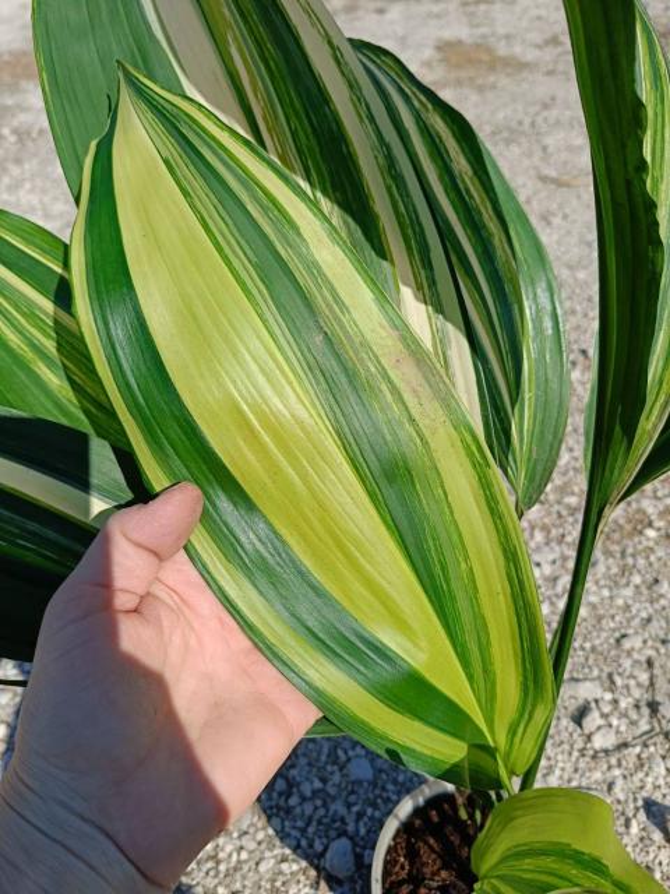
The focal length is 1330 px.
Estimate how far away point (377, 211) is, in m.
0.578
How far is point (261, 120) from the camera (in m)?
0.571
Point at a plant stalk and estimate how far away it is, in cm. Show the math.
Pixel: (570, 619)
Opposite edges: (525, 789), (592, 507)
Size in the image = √((592 - 525)² + (789 - 507)²) = 290 px
Real size ≈ 12.4 cm
Depth = focal length · real size / size in the image = 1330 · 12.4 / 290 = 56.9 cm
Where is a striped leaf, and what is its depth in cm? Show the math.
Pixel: (311, 444)
Opposite edges: (122, 92), (507, 785)
Size in the image = √((507 - 122)² + (785 - 92)²) = 793 px
Real size ≈ 29.3 cm
Depth = focal length · real size / size in the image = 1330 · 29.3 / 793 = 49.1 cm
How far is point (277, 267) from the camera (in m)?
0.487
